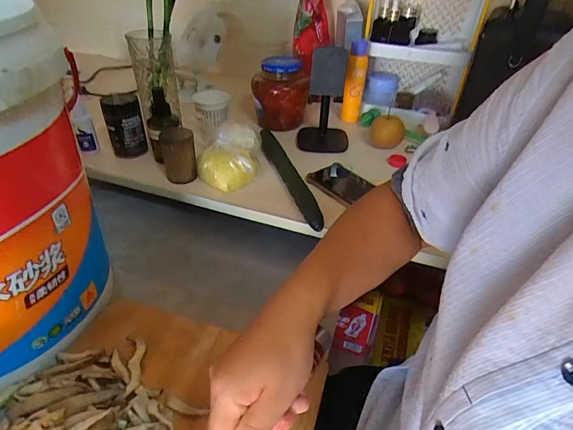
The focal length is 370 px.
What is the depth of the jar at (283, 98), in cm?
78.8
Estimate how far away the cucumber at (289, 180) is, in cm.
62.6
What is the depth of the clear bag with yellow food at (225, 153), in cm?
63.0
